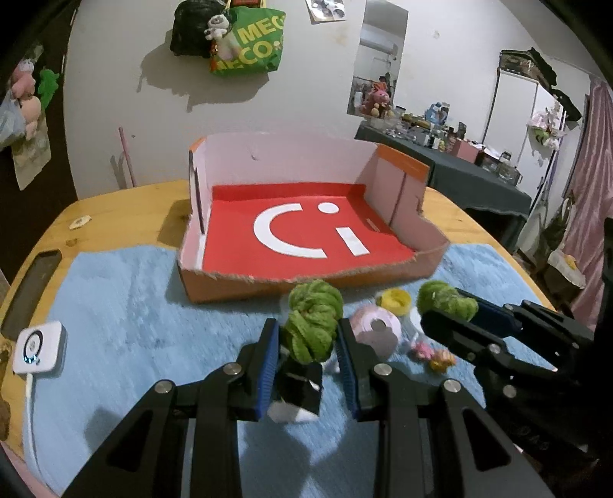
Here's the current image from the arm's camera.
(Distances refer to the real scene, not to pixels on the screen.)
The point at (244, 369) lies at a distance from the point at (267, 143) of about 321 millimeters.
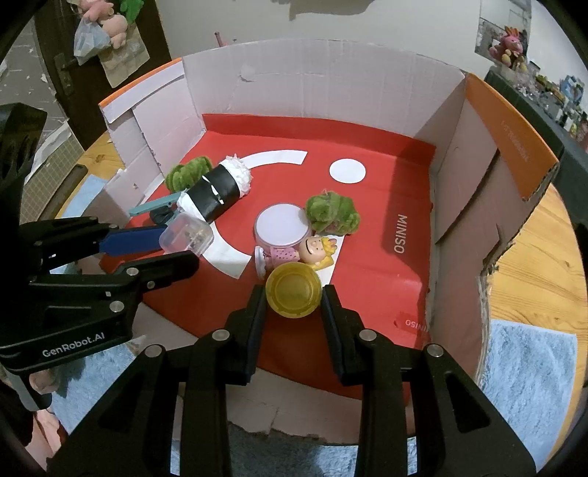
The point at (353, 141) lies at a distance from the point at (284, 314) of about 170 millimeters.
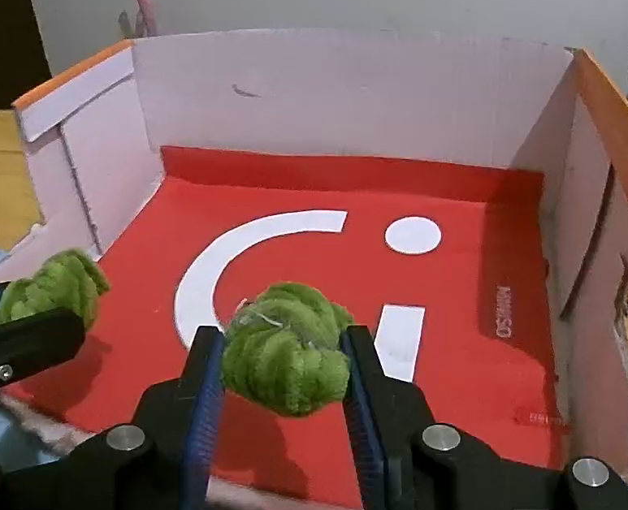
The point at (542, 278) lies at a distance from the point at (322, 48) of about 179 millimeters.
